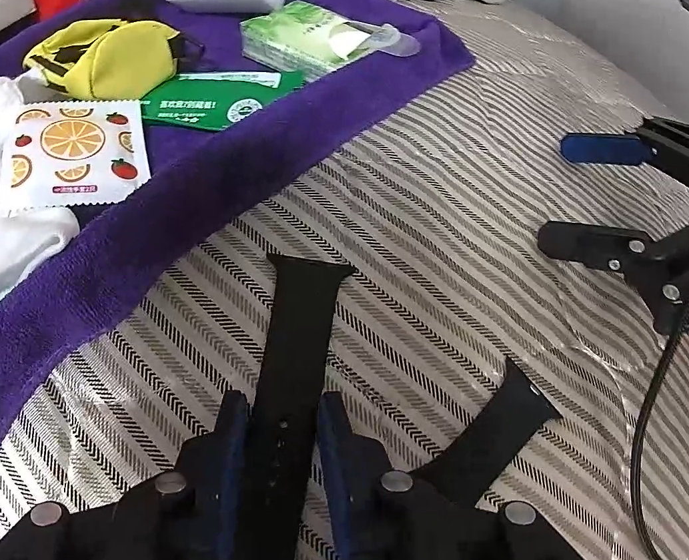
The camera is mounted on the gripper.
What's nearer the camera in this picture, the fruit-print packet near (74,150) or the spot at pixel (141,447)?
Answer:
The spot at pixel (141,447).
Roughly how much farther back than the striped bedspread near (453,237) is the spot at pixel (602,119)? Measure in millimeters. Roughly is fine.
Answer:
92 mm.
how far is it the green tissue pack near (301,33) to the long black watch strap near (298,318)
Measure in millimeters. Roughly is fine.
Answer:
151 mm.
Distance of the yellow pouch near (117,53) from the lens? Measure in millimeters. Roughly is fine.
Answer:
151 mm.
